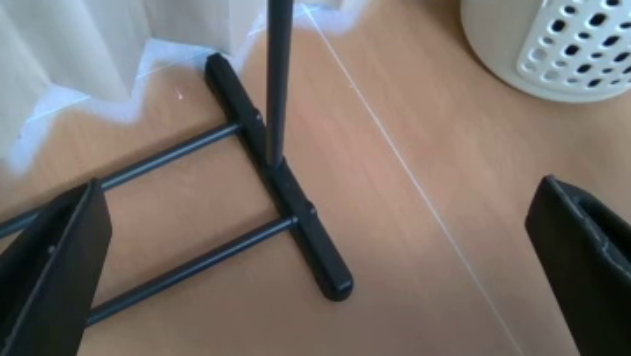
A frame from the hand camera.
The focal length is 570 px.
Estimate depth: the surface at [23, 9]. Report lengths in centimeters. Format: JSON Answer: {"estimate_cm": 66.1}
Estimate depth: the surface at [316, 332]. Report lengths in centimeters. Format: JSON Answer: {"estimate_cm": 74.7}
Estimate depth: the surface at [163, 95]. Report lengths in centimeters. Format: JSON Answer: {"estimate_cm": 88.0}
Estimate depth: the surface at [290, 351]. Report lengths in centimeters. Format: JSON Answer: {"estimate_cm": 73.3}
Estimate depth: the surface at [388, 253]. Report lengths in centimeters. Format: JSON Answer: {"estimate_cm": 80.1}
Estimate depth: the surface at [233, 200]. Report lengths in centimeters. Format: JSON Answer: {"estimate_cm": 81.4}
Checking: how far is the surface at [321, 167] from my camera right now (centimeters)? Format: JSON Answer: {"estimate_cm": 84.8}
